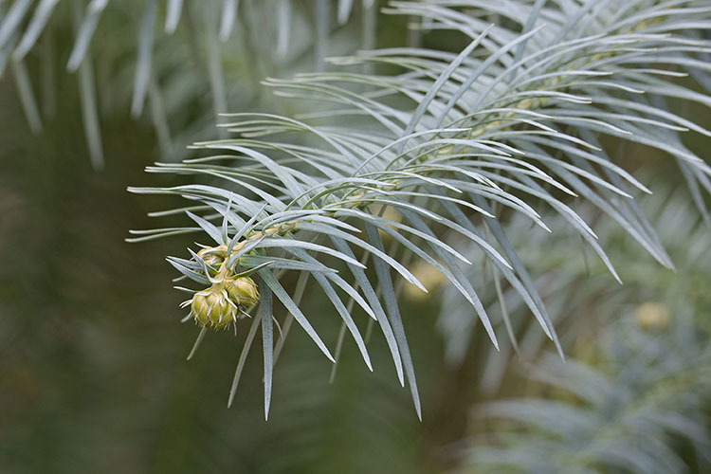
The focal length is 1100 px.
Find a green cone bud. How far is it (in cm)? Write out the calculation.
Position in the image: (212, 308)
Endpoints: (192, 299), (234, 319)
Size in the image = sqrt((234 - 192)^2 + (319 - 299)^2) = 47 px
Physical size ≈ 1.5 cm
Distance from the camera = focal length * physical size / size in the image = 1100 * 1.5 / 47 = 35.1 cm
